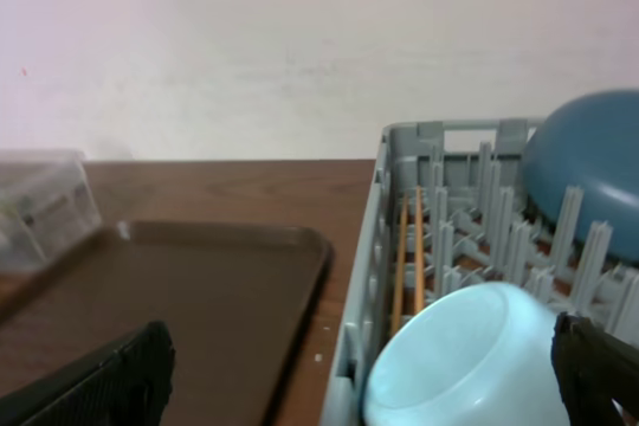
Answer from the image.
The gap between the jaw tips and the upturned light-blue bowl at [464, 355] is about 9.8 centimetres.
